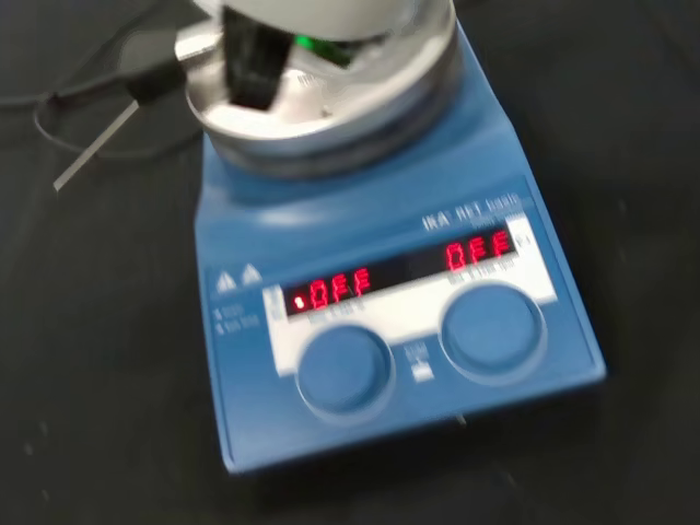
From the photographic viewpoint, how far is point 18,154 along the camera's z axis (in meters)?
0.53

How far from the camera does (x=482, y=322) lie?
265 mm

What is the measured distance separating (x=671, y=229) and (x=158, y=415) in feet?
0.87

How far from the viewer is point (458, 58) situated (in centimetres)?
32.9

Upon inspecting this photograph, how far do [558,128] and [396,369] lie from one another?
0.20m

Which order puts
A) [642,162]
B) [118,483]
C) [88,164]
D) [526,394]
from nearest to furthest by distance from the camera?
[526,394] → [118,483] → [642,162] → [88,164]

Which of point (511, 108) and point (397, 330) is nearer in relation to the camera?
point (397, 330)

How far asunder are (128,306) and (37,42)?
41.8 cm

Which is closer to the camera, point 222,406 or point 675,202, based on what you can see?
point 222,406

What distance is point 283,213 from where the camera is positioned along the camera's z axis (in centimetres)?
31.9

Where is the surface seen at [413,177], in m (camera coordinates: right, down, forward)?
(0.028, -0.040, 0.308)

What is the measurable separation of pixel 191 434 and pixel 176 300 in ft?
0.29

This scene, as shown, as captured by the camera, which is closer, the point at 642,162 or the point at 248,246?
the point at 248,246

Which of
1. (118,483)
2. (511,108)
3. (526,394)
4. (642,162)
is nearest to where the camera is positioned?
(526,394)

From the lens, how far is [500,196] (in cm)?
29.0

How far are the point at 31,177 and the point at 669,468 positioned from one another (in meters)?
0.46

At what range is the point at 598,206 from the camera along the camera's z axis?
34.6 cm

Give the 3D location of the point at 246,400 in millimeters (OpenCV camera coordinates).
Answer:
(-45, 58, 282)

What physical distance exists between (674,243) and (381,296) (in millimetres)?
147

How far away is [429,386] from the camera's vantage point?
10.43 inches

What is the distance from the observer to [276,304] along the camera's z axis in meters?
0.30

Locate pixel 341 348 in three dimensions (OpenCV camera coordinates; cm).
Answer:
(-0.5, 3.5, 27.7)

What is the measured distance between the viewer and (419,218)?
296 mm
